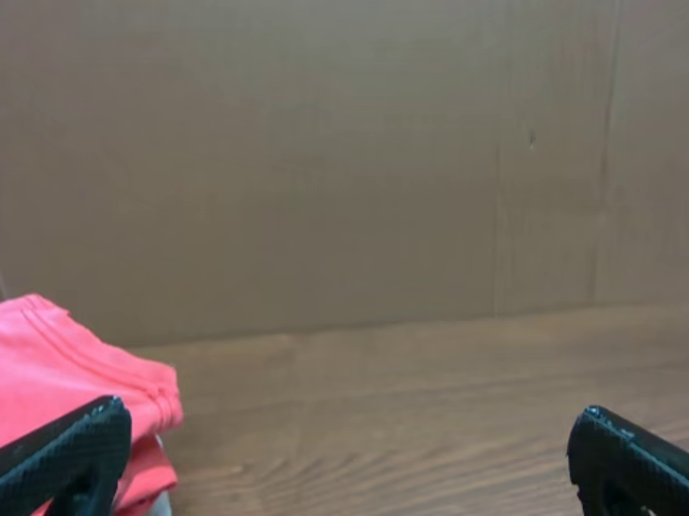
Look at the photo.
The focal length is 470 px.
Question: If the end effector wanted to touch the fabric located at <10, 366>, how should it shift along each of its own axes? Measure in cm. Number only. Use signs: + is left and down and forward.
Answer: [20.8, 10.9, 15.1]

